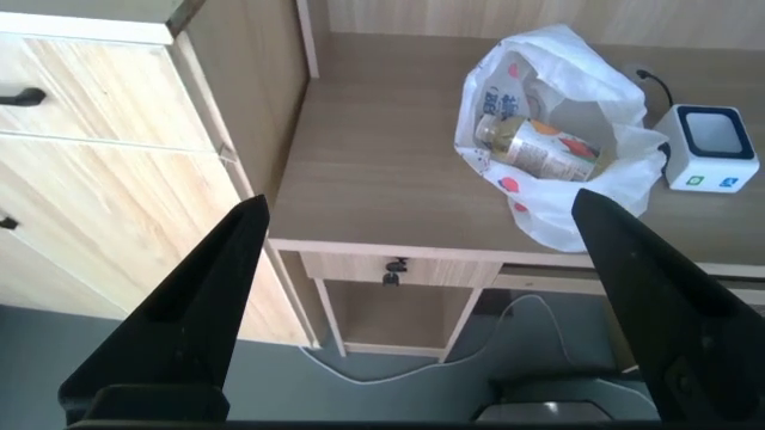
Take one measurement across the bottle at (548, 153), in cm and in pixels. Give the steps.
True span ~ 16.1 cm
Opposite edges: (479, 125), (591, 171)
Span in pixels = sqrt((591 - 479)**2 + (171 - 125)**2) = 121 px
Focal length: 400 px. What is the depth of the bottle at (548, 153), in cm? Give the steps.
Distance = focal length * true span / span in pixels = 400 * 16.1 / 121 = 53.2 cm
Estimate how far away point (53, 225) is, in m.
0.642
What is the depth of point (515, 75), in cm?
60.7
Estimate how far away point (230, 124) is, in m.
0.444
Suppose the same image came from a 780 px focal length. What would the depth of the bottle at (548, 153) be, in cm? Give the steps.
Distance = focal length * true span / span in pixels = 780 * 16.1 / 121 = 103.8 cm
